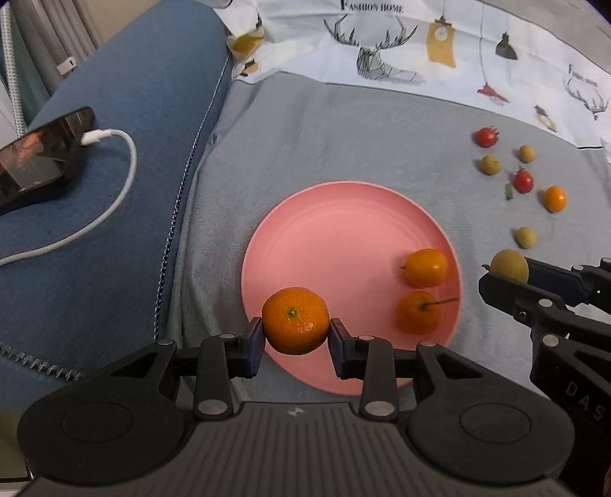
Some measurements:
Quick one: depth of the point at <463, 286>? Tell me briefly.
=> Approximately 25.3 cm.
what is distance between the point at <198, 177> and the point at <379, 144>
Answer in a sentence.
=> That's roughly 22.5 cm.
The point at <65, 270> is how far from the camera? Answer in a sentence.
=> It's 13.1 cm away.
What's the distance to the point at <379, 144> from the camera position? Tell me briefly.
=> About 33.4 cm from the camera.
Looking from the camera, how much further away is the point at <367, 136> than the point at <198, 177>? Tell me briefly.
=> 5.1 cm more distance.
